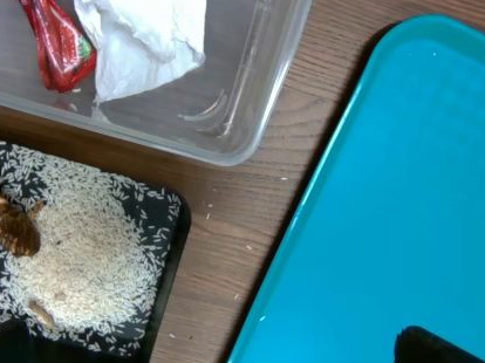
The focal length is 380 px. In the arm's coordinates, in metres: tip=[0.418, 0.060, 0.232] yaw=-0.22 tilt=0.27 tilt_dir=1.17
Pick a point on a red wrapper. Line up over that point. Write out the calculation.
Red wrapper: pixel (67, 54)
Where the gripper would land: (201, 192)
Offset right in the picture ≈ -0.099 m
Offset up in the picture ≈ 0.106 m
Picture right, in the arm's axes = (cos(yaw), sin(yaw)) = (cos(-0.22), sin(-0.22)) = (0.976, -0.218)
Picture up, in the arm's axes = (-sin(yaw), cos(yaw)) = (0.218, 0.976)
Move = offset right * picture right + offset up * picture up = -0.099 * (0.976, -0.218) + 0.106 * (0.218, 0.976) = (-0.074, 0.125) m
Target = tip + move = (0.418, 0.060) + (-0.074, 0.125) = (0.344, 0.185) m
Distance to move = sqrt((-0.074)^2 + 0.125^2) = 0.145 m
Lined up before moving (within 0.02 m)? 0.145 >= 0.02, so no
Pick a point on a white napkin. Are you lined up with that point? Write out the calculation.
White napkin: pixel (142, 27)
Where the gripper would land: (201, 192)
Offset right in the picture ≈ -0.042 m
Offset up in the picture ≈ 0.122 m
Picture right, in the arm's axes = (cos(yaw), sin(yaw)) = (cos(-0.22), sin(-0.22)) = (0.976, -0.218)
Picture up, in the arm's axes = (-sin(yaw), cos(yaw)) = (0.218, 0.976)
Move = offset right * picture right + offset up * picture up = -0.042 * (0.976, -0.218) + 0.122 * (0.218, 0.976) = (-0.014, 0.128) m
Target = tip + move = (0.418, 0.060) + (-0.014, 0.128) = (0.404, 0.188) m
Distance to move = sqrt((-0.014)^2 + 0.128^2) = 0.129 m
Lined up (within 0.02 m)? 0.129 >= 0.02, so no
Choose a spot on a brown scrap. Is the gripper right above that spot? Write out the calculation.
Brown scrap: pixel (9, 226)
Where the gripper would land: (201, 192)
Offset right in the picture ≈ -0.153 m
Offset up in the picture ≈ -0.025 m
Picture right, in the arm's axes = (cos(yaw), sin(yaw)) = (cos(-0.22), sin(-0.22)) = (0.976, -0.218)
Picture up, in the arm's axes = (-sin(yaw), cos(yaw)) = (0.218, 0.976)
Move = offset right * picture right + offset up * picture up = -0.153 * (0.976, -0.218) + (-0.025) * (0.218, 0.976) = (-0.155, 0.009) m
Target = tip + move = (0.418, 0.060) + (-0.155, 0.009) = (0.263, 0.069) m
Distance to move = sqrt((-0.155)^2 + 0.009^2) = 0.155 m
Lined up (within 0.02 m)? 0.155 >= 0.02, so no
